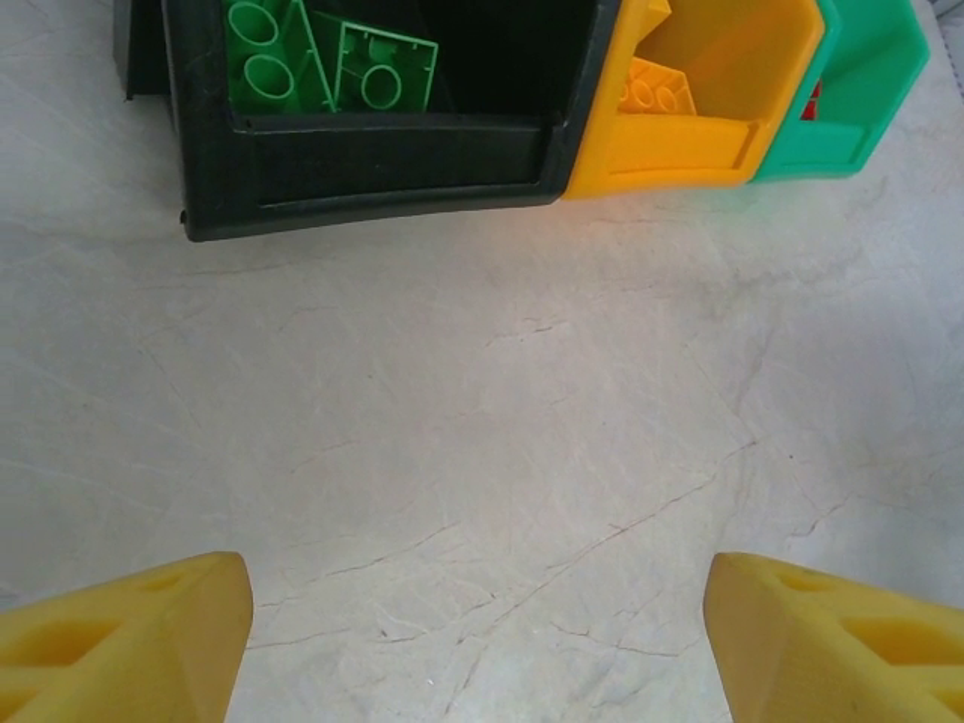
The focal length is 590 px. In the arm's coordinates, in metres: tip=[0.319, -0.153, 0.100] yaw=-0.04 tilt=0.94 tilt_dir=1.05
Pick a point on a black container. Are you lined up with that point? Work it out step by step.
Black container: at (493, 143)
Spot straight below the gripper: (312, 582)
Error right in the image ≈ 0.029 m
Error up in the image ≈ 0.122 m
Image right, in the arm's axes = (cos(yaw), sin(yaw)) = (cos(-0.04), sin(-0.04)) = (0.999, -0.040)
Image up, in the arm's axes = (-sin(yaw), cos(yaw)) = (0.040, 0.999)
Move = error right × image right + error up × image up = 0.029 × (0.999, -0.040) + 0.122 × (0.040, 0.999) = (0.034, 0.121) m
Goal = tip + move = (0.319, -0.153) + (0.034, 0.121) = (0.353, -0.032) m
Distance to move = √(0.034² + 0.121²) = 0.126 m
Lined up (within 0.02 m)? 0.126 ≥ 0.02, so no
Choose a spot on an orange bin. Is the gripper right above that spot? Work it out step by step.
Orange bin: at (701, 79)
Spot straight below the gripper: (312, 582)
Error right in the image ≈ 0.149 m
Error up in the image ≈ 0.215 m
Image right, in the arm's axes = (cos(yaw), sin(yaw)) = (cos(-0.04), sin(-0.04)) = (0.999, -0.040)
Image up, in the arm's axes = (-sin(yaw), cos(yaw)) = (0.040, 0.999)
Move = error right × image right + error up × image up = 0.149 × (0.999, -0.040) + 0.215 × (0.040, 0.999) = (0.157, 0.209) m
Goal = tip + move = (0.319, -0.153) + (0.157, 0.209) = (0.476, 0.056) m
Distance to move = √(0.157² + 0.209²) = 0.261 m
Lined up (within 0.02 m)? 0.261 ≥ 0.02, so no
